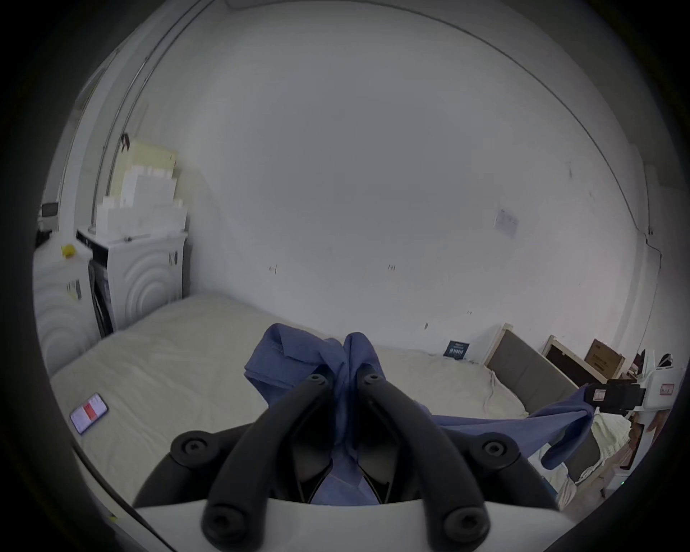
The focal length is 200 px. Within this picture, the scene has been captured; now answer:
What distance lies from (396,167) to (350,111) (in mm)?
425

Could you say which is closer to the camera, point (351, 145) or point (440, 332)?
point (351, 145)

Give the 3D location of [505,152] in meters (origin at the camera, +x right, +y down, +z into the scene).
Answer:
(1.036, -0.808, 0.886)

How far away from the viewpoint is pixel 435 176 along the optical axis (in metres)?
0.967

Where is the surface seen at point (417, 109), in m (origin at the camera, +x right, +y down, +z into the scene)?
(0.413, -0.970, 0.866)

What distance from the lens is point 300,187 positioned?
1.009 metres

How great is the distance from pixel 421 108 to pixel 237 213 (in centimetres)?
124.8

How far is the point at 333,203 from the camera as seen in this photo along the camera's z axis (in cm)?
102.7

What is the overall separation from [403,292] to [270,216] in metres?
0.859

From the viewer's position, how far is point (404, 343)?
120.3 cm

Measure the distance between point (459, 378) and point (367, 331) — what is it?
0.618 m

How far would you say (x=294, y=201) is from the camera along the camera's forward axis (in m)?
1.029

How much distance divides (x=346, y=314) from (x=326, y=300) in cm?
14.4

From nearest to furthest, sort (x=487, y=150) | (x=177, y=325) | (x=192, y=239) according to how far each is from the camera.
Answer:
(x=177, y=325)
(x=487, y=150)
(x=192, y=239)

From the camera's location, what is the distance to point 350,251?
1.085 meters

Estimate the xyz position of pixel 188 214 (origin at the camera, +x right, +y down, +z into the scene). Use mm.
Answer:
(-1045, -416, 1050)

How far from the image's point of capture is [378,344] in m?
1.193

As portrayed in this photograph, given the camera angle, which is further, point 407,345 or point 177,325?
point 407,345

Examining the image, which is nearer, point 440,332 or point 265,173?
point 265,173

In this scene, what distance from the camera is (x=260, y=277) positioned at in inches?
44.65

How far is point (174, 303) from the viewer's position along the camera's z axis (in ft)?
2.696

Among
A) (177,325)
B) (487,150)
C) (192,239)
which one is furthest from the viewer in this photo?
(192,239)

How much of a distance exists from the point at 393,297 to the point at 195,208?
54.00 inches
